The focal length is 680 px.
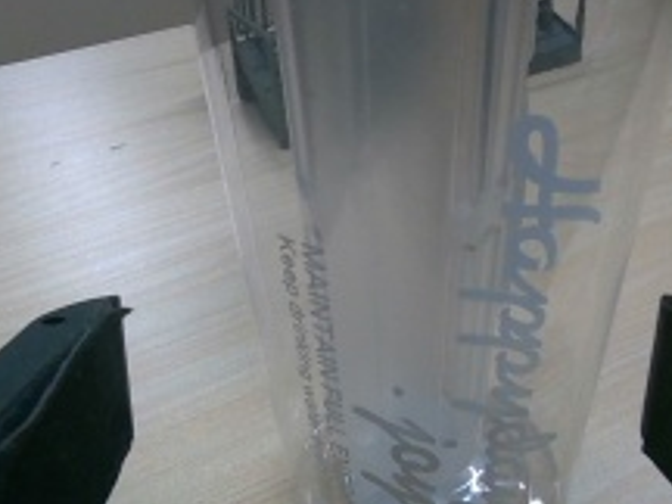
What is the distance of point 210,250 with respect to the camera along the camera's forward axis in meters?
0.28

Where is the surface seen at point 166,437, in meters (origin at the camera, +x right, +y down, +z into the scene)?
(-0.049, 0.053, 0.192)

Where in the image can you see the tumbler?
(437, 269)

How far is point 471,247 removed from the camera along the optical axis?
0.320 ft

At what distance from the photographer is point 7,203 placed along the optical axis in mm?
321

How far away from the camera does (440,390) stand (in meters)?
0.11

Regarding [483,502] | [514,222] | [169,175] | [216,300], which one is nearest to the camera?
[514,222]

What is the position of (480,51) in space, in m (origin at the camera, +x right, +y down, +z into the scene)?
(0.017, -0.024, 0.083)

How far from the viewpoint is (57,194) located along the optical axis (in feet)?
1.06

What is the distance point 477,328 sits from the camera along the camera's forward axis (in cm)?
10.5

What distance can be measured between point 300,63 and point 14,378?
52mm

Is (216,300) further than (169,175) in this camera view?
No

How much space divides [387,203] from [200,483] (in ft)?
0.38

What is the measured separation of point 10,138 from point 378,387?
1.131ft

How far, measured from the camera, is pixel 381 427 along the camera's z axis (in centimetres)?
11.9

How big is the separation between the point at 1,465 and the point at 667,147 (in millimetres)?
331

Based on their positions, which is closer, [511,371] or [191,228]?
[511,371]

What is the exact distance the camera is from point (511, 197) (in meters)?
0.09
